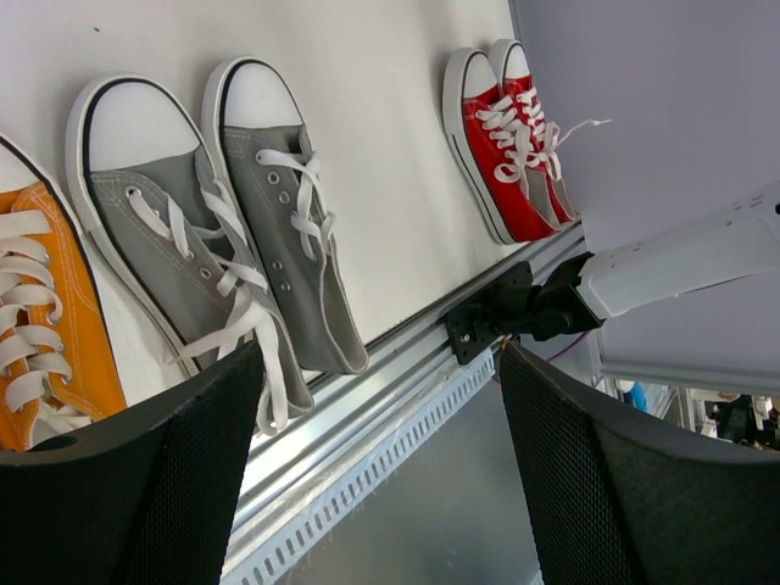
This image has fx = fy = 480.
the orange canvas shoe less than 400 mm from the end effector fingertips
Yes
